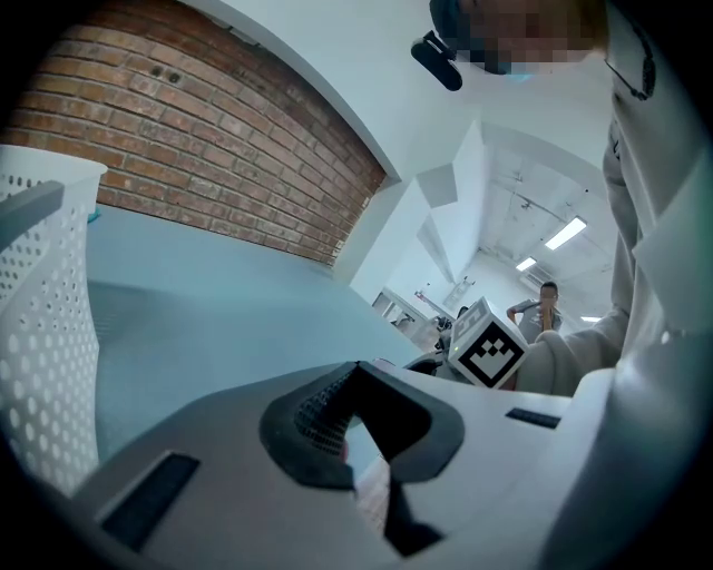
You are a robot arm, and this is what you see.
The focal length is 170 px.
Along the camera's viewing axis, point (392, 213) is 894 millimeters out.
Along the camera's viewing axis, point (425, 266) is 2349 millimeters out.
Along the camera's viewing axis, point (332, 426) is 78 millimeters out.
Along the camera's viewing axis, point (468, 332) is 149 millimeters out.
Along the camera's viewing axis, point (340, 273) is 1040 millimeters out.
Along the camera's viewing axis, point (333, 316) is 528 millimeters out.
